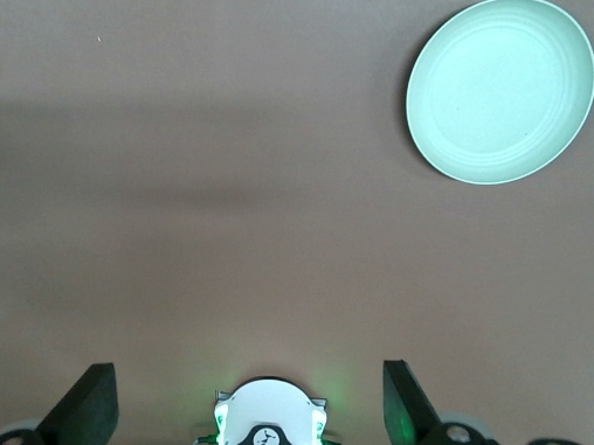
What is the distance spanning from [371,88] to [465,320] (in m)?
0.385

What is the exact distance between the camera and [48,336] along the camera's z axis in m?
0.725

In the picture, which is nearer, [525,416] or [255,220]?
[255,220]

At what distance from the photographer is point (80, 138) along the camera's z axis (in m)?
0.598

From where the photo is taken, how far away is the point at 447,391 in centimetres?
76.1

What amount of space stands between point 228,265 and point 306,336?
17.2 cm

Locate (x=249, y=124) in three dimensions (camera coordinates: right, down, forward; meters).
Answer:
(-0.063, -0.130, 0.591)

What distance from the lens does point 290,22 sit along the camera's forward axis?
543mm

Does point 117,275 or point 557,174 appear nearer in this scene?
point 557,174

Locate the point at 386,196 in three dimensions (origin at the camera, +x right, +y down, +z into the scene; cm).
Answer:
(12.3, -3.6, 63.0)

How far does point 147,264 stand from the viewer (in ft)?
2.206

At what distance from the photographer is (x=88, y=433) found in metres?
0.127

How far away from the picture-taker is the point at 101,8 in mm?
536

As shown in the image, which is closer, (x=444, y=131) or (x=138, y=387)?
(x=444, y=131)

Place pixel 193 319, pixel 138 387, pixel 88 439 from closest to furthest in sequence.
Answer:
pixel 88 439, pixel 193 319, pixel 138 387

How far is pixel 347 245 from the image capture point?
660 mm

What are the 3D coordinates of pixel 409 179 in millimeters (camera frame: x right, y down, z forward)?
(153, -59, 619)

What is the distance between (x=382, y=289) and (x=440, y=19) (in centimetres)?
37.7

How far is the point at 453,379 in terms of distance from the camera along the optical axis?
29.58 inches

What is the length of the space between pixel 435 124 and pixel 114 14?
0.428 m

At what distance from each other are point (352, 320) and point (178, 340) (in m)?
0.279

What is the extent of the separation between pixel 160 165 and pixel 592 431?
2.720 feet

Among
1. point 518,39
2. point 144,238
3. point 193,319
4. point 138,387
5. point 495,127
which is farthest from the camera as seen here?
point 138,387
